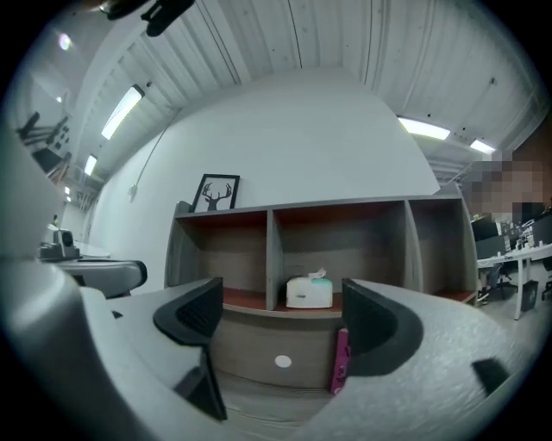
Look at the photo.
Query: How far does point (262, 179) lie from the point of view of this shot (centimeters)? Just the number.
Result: 48.9
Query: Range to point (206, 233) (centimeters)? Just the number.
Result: 44.6
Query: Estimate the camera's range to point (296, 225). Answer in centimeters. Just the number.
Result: 39.8
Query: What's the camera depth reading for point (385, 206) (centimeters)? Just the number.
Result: 26.1
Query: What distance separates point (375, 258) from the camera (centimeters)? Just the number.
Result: 31.6
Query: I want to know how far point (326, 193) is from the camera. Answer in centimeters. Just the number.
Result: 41.8
